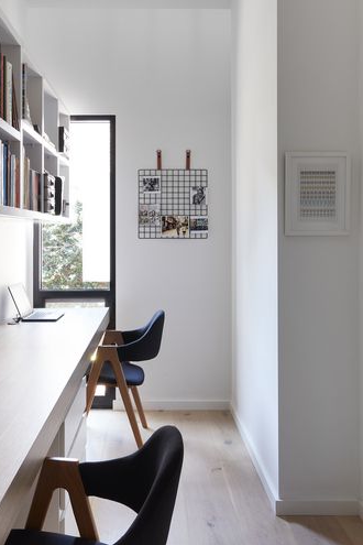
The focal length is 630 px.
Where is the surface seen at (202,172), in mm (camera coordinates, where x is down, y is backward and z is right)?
(-747, -4595, 158)

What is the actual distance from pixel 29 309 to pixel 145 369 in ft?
3.89

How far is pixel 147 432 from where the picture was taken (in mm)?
4081

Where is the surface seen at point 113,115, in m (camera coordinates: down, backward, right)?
(-1.18, -4.58, -0.50)

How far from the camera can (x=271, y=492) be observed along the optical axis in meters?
2.91

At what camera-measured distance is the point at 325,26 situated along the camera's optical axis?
2.65 m

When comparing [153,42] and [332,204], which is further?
[153,42]

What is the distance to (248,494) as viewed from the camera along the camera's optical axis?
9.94ft

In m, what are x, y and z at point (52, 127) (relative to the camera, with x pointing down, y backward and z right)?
(-0.94, -3.97, -0.83)

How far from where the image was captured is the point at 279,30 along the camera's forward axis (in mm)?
2627

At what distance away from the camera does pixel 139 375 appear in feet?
12.4

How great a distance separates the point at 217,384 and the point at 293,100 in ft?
8.41

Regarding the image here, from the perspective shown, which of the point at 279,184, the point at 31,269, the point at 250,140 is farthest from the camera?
the point at 31,269

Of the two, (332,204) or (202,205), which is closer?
(332,204)

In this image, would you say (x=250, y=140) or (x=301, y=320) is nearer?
(x=301, y=320)

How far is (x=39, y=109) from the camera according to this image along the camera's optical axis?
335cm

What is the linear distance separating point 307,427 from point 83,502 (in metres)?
1.34

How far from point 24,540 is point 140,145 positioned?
3427 mm

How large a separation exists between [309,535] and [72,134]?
3.22 meters

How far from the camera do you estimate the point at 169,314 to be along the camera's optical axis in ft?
15.2

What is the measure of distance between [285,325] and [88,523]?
1320 millimetres

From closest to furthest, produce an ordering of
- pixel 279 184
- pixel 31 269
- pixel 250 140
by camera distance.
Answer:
pixel 279 184 < pixel 250 140 < pixel 31 269

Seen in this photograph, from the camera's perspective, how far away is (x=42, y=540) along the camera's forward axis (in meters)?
1.55
